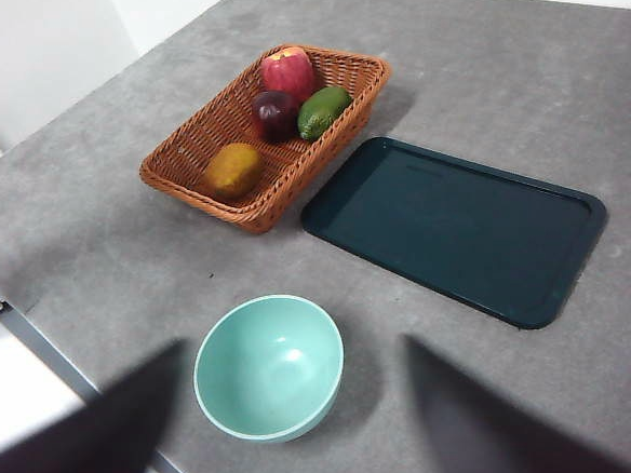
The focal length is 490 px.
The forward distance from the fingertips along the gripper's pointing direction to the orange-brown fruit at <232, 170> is 41.8 centimeters.
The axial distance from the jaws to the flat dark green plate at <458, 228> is 34.7 centimeters.
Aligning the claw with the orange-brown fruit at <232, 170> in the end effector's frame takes 6.7 centimeters left and 5.5 centimeters down.
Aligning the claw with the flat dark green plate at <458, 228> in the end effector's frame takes 16.3 centimeters right and 9.7 centimeters down.
